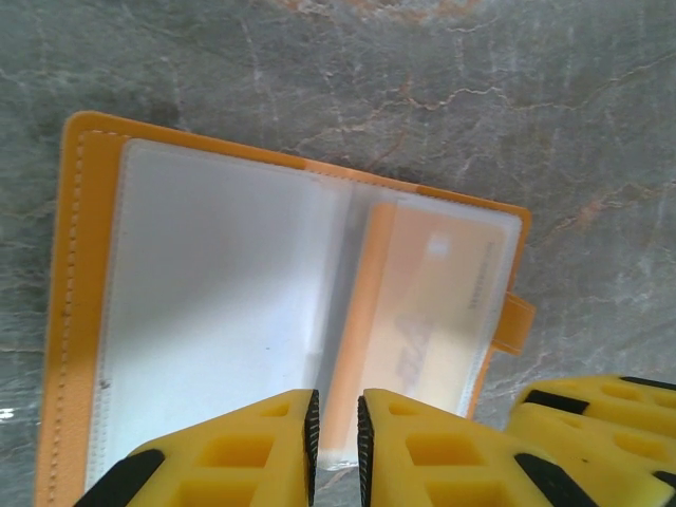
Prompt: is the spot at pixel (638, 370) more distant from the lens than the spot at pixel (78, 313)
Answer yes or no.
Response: Yes.

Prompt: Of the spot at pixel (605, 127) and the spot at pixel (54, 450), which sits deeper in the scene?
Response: The spot at pixel (605, 127).

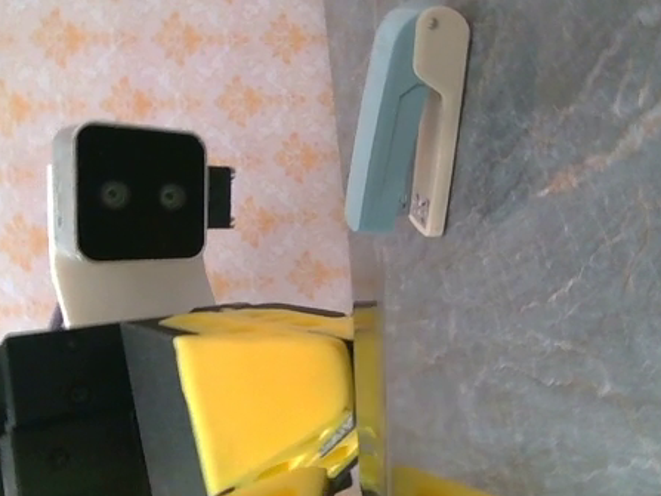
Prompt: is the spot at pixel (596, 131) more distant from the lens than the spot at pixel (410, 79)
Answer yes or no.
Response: No.

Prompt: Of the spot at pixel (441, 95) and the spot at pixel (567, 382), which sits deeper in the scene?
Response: The spot at pixel (441, 95).

